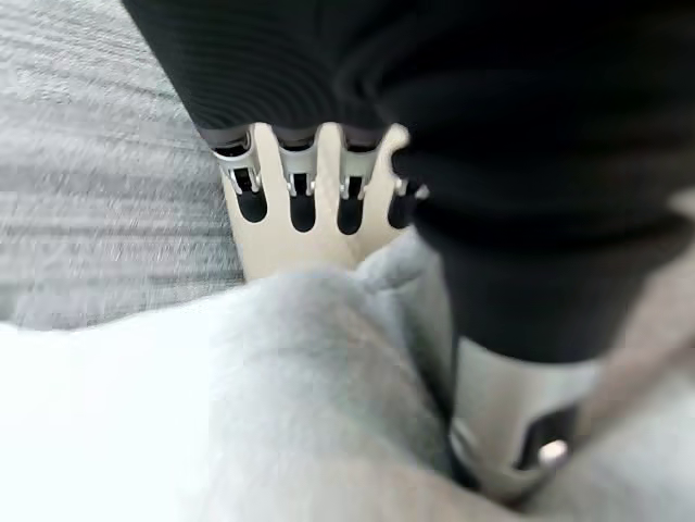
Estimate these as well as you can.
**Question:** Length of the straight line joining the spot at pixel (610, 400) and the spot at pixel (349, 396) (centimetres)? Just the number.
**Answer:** 6.4

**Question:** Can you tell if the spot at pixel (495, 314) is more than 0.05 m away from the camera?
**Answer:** Yes.

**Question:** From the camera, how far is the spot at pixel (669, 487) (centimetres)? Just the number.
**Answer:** 6.6

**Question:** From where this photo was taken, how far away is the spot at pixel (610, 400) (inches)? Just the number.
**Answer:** 3.1

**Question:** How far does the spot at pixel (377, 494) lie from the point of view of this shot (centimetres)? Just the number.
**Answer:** 8.5

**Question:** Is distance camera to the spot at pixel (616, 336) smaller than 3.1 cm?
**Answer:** No.

